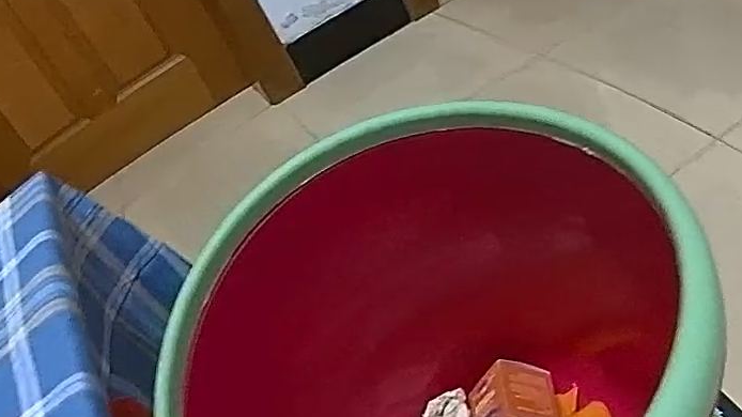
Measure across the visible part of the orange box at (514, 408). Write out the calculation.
Actual span ≈ 5.9 cm
Edges: (471, 414), (557, 404)
Apparent span = √((557 - 471)² + (414 - 404)²) = 87 px
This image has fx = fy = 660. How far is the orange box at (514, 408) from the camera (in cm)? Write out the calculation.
Depth = focal length × actual span / apparent span = 660 × 5.9 / 87 = 44.8 cm
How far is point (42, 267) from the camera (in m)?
0.35
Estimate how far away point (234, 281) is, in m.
0.33
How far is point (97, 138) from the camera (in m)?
1.72
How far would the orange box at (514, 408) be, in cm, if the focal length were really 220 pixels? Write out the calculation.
Depth = focal length × actual span / apparent span = 220 × 5.9 / 87 = 14.9 cm
